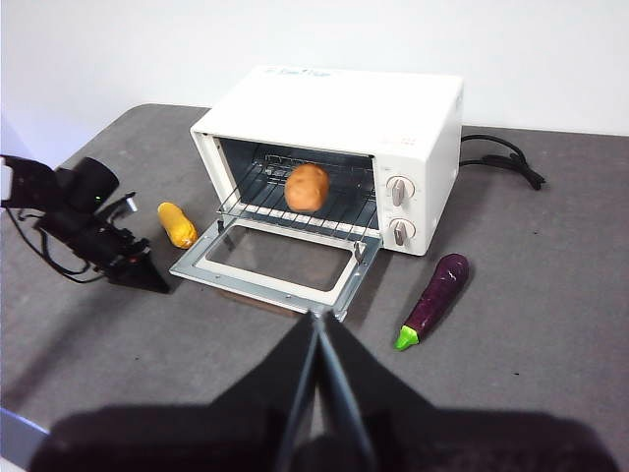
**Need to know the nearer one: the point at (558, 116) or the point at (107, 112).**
the point at (558, 116)

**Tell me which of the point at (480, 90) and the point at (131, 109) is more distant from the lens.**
the point at (131, 109)

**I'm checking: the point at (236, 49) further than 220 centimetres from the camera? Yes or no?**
no

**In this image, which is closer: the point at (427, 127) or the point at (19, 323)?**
the point at (427, 127)

